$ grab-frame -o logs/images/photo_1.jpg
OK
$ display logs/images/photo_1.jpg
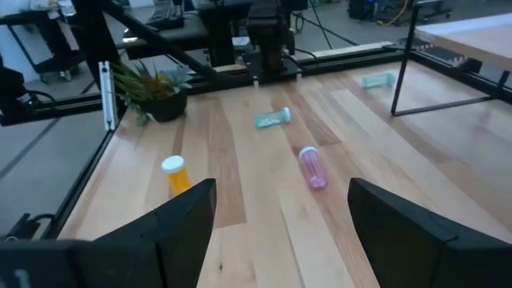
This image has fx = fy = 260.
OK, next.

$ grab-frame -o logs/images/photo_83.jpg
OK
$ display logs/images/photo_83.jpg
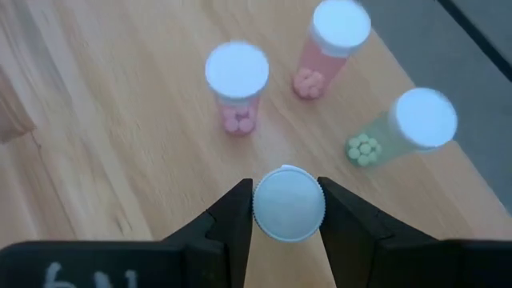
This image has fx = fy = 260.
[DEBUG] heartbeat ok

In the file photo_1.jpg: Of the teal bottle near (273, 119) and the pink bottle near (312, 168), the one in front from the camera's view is the pink bottle.
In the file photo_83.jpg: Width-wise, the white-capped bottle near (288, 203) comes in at 2.5 cm.
